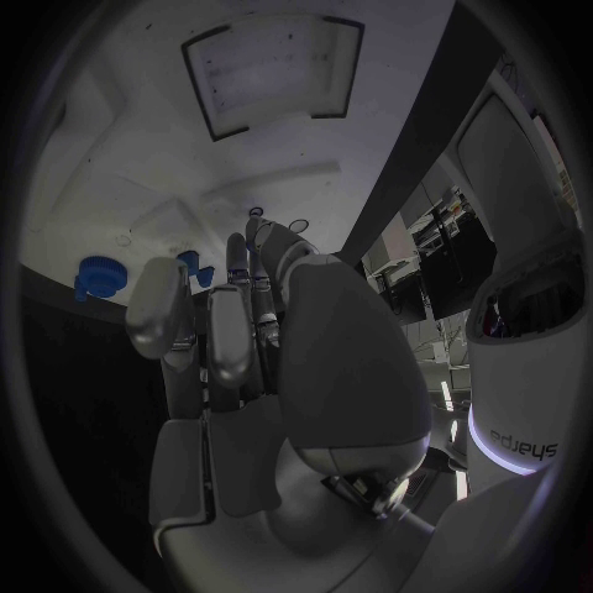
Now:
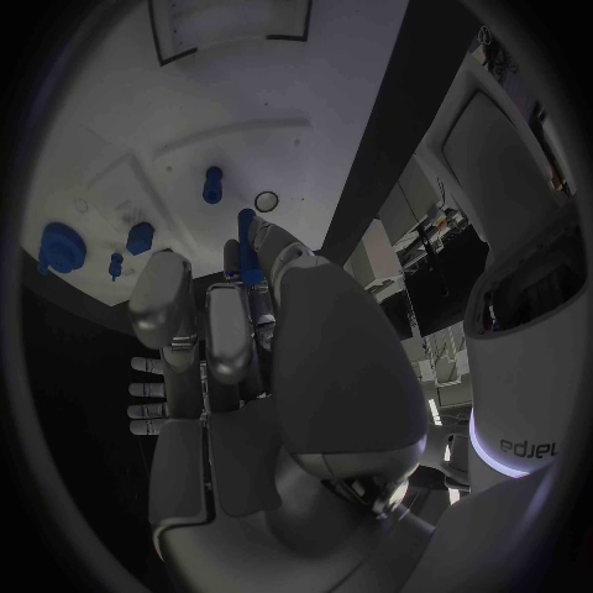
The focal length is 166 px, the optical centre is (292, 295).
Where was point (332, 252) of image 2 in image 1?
[349, 254]
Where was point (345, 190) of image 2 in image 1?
[365, 208]
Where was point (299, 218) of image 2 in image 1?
[324, 232]
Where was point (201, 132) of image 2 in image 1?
[246, 182]
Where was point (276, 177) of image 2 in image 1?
[308, 208]
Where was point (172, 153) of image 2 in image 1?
[219, 199]
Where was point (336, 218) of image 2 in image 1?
[356, 228]
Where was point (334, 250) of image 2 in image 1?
[351, 251]
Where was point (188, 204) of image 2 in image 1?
[231, 234]
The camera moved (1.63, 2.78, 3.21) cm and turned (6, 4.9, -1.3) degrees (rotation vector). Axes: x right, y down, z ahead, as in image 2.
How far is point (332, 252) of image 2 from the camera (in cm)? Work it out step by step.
In image 1: (349, 254)
Lens distortion: too large to triangulate
Estimated depth ≈ 27.7 cm
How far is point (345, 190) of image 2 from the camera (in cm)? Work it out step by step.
In image 1: (365, 208)
Lens distortion: too large to triangulate
Estimated depth ≈ 15.9 cm
